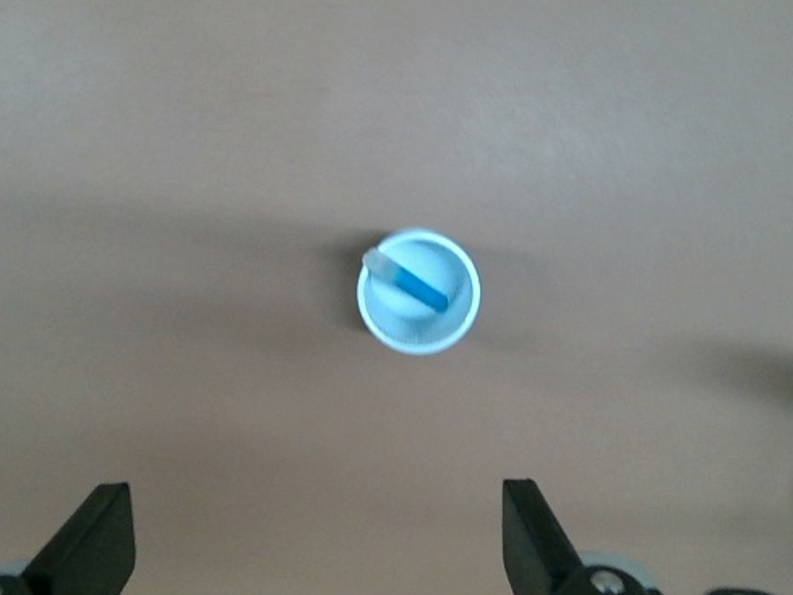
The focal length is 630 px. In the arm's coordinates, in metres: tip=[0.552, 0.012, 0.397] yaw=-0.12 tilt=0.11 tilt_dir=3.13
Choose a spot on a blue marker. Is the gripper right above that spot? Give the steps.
Blue marker: at (412, 281)
Where the gripper would land: (392, 271)
Offset right in the image: about 0.019 m
Offset up in the image: about 0.003 m
Image right, in the arm's axes = (cos(yaw), sin(yaw)) = (cos(-0.12), sin(-0.12)) = (0.993, -0.120)
Image up, in the arm's axes = (-sin(yaw), cos(yaw)) = (0.120, 0.993)
Move = offset right * image right + offset up * image up = 0.019 * (0.993, -0.120) + 0.003 * (0.120, 0.993) = (0.019, 0.001) m
New position = tip + move = (0.552, 0.012) + (0.019, 0.001) = (0.571, 0.013) m
Length of the move = sqrt(0.019^2 + 0.001^2) = 0.019 m
Lined up (within 0.02 m)? 0.019 < 0.02, so yes
